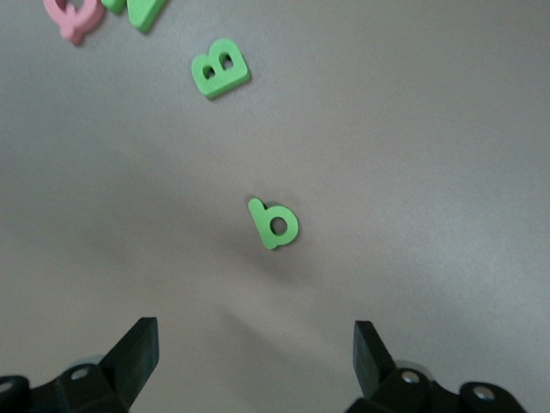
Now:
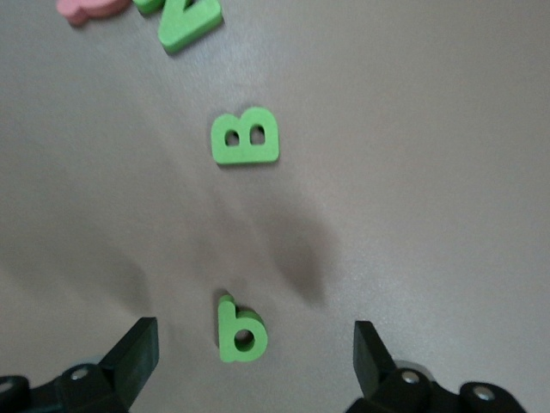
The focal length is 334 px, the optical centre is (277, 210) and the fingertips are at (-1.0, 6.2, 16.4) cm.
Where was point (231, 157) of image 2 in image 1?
[213, 86]
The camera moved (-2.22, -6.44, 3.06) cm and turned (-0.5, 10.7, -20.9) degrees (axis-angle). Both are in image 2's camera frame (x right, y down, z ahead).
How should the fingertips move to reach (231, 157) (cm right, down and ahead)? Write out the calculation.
Match in image 1: (213, 86)
Lens distortion: small
With the camera's turn undone = (213, 86) rotated by (0.5, -10.7, 20.9) degrees = (199, 51)
Shift in y = 51 − 157 = -106 px
Pixels from centre = 51 − 210 = -159 px
Depth = (focal length × move down − pixels from centre × move ahead) ÷ shift = (334 × (-6.44) − (-159) × 3.06) ÷ (-106) = (-2150.96 − (-486.54)) ÷ (-106) = -1664.42 ÷ (-106) = 15.7 cm
Right of the camera = (x − centre x) × depth ÷ focal length = (231 − 277) × 15.7 ÷ 334 = -2.2 cm
Down from the camera = (y − centre y) × depth ÷ focal length = (157 − 210) × 15.7 ÷ 334 = -2.5 cm
Offset = (right, down, depth) − fingertips = (-2.2, -2.5, 15.7) − (-1.0, 6.2, 16.4) = (-1.2, -8.7, -0.7) cm
Between the fingers? no
